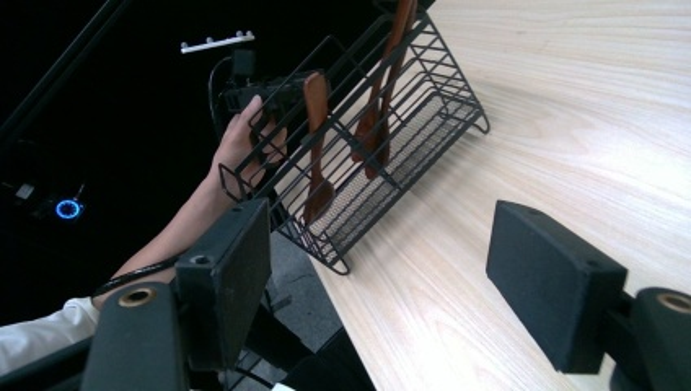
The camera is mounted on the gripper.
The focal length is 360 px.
Of the spot at (62, 83) and the basket at (367, 139), the one in front from the camera's view is the basket at (367, 139).
Measured from the camera, the farther of the spot at (369, 315) and the spot at (484, 321) is the spot at (369, 315).
Subtracting the depth of the spot at (248, 75) from that of the spot at (83, 282) gives 61.4 cm.
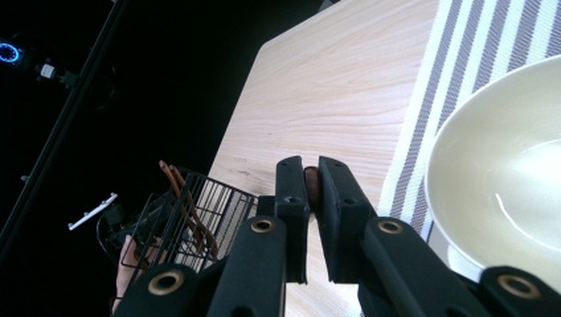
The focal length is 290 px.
Of the bowl at (503, 172) and the spot at (557, 103), the one in front from the camera's view is the spot at (557, 103).
Measured from the camera, the farther of the spot at (208, 68) and the spot at (508, 83) is the spot at (208, 68).
